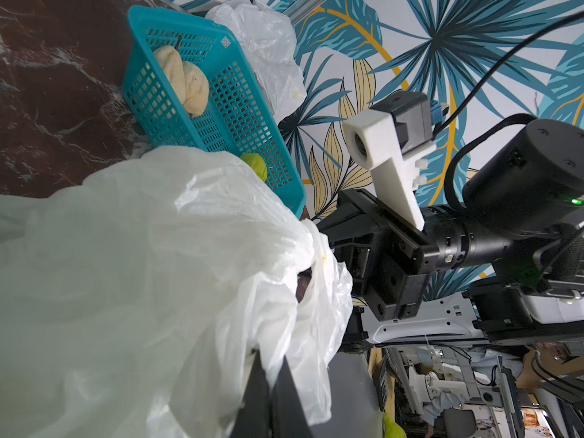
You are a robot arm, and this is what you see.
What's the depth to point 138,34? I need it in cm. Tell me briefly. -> 25.6cm or so.
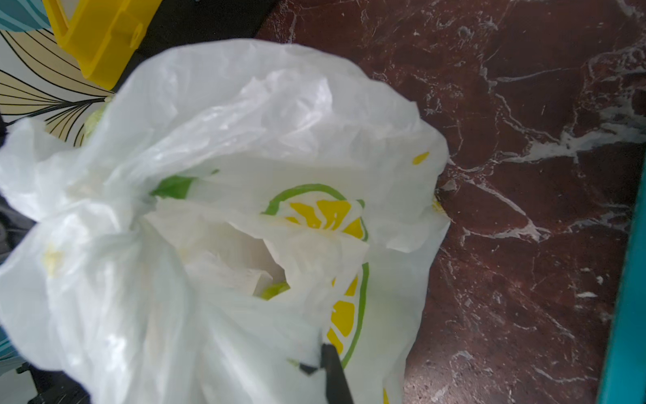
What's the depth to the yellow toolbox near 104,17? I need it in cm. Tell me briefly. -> 28.7cm or so.
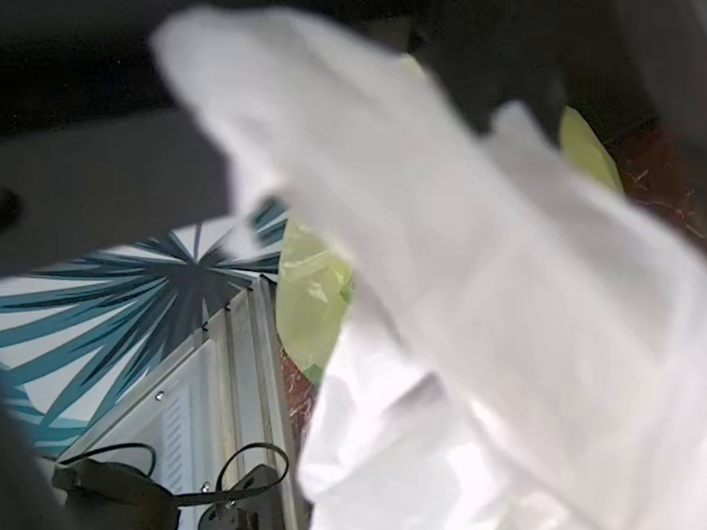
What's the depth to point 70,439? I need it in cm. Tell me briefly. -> 78.0cm or so.
